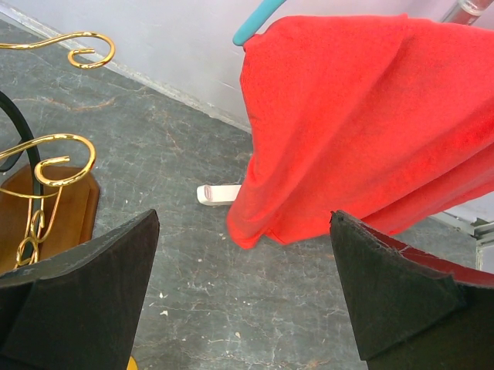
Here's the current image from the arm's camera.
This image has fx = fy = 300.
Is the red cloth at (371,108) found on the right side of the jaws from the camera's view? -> yes
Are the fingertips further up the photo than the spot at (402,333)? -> Yes.
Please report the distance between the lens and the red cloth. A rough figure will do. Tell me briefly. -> Close to 0.24 meters.
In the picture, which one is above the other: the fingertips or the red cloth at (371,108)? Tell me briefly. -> In the picture, the red cloth at (371,108) is above the fingertips.
